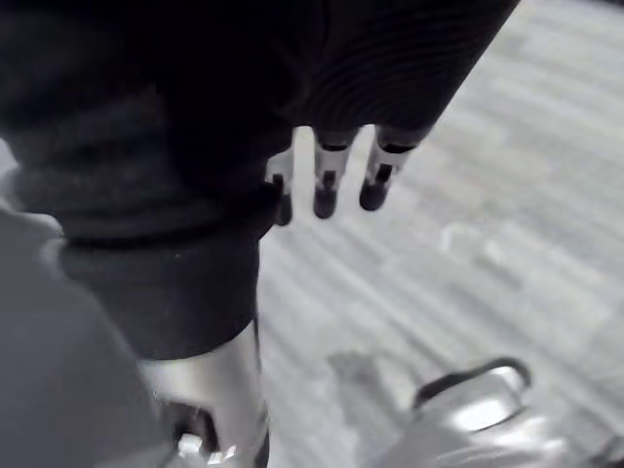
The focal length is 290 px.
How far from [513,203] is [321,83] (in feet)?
2.073

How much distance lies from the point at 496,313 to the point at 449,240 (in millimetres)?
154

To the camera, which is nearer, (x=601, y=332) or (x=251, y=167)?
(x=251, y=167)

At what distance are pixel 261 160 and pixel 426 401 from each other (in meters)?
0.592

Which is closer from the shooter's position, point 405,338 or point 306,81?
point 306,81

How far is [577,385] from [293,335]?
49.2 cm

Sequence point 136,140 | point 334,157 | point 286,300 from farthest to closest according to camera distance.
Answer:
point 286,300 > point 334,157 > point 136,140

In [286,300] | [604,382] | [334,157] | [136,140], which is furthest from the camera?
[286,300]

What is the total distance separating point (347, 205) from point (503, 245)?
1.037 feet

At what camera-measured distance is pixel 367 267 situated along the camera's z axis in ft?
2.053

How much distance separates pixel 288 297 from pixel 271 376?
0.564 ft

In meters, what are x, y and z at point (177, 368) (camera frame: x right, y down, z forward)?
(-0.033, 0.033, 0.078)

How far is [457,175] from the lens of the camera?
0.610m

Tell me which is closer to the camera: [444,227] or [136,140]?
[136,140]

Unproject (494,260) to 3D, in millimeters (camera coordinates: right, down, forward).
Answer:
(354, 29, 544)

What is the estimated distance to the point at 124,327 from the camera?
70mm

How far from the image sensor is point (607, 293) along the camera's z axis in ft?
1.552

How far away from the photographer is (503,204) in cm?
56.5

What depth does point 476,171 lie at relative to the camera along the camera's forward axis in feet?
1.966

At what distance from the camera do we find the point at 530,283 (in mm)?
515

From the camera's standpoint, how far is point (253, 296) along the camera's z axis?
8.0 cm

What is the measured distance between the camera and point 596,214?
1.668ft

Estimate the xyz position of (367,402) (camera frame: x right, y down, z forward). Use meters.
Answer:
(0.120, 0.297, 0.556)
